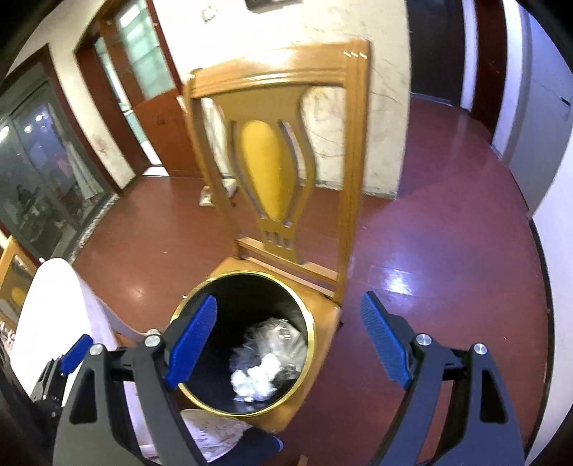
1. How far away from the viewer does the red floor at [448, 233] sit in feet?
That's 3.4ft.
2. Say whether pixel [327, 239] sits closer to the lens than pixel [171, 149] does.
yes
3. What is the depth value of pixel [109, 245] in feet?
5.3ft, roughly.
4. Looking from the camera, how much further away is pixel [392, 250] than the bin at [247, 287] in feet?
2.2ft, approximately.
